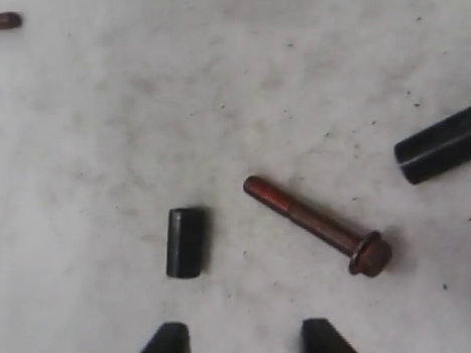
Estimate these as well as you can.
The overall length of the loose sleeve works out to 1.4in.
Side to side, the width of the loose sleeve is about 0.7in.
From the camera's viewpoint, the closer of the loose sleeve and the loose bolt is the loose bolt.
